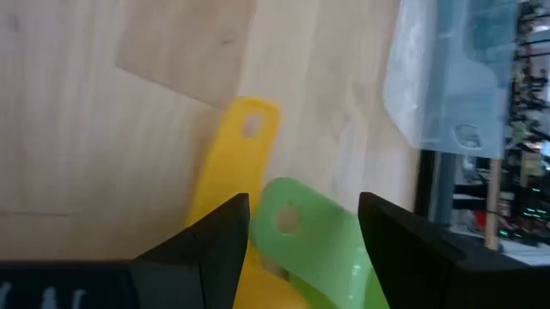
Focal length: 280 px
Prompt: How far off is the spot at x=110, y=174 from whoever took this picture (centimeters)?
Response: 8.3 cm, roughly.

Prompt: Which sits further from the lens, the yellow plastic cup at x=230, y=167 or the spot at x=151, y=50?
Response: Probably the yellow plastic cup at x=230, y=167.

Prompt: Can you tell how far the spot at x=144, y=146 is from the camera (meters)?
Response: Around 0.091 m.

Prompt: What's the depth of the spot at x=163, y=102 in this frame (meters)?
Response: Depth: 0.095 m.

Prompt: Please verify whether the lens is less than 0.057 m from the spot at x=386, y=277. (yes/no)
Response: No.

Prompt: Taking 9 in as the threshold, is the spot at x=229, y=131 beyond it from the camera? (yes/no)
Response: No.

